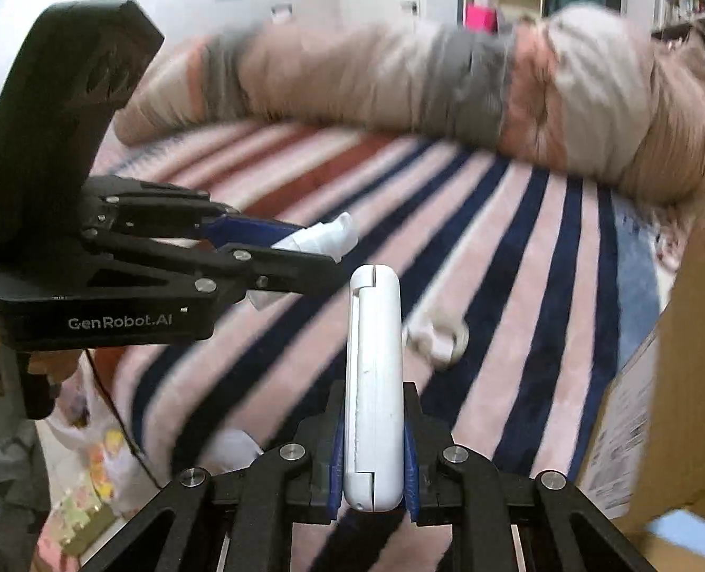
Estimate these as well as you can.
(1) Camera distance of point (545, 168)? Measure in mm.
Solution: 493mm
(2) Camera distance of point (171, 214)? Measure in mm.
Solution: 137mm
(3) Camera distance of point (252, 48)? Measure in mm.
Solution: 556mm
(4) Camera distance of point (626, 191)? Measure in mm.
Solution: 431mm
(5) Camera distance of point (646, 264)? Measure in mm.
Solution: 310mm
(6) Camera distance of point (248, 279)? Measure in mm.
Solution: 115mm
